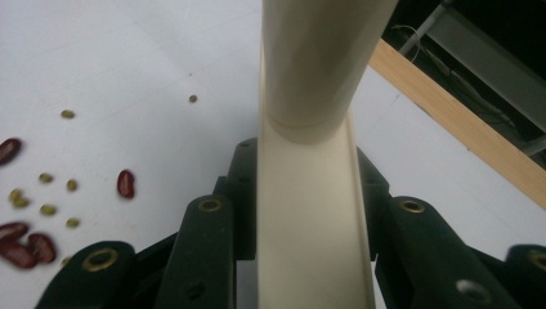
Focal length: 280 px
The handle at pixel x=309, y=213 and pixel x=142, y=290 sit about 0.044 metres from each other.
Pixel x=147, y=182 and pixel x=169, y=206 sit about 0.018 metres from each other.
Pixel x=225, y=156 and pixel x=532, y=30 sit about 1.510 metres from each other.
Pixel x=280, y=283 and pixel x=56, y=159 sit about 0.138 metres from each other.
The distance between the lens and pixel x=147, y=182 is 0.151 metres.
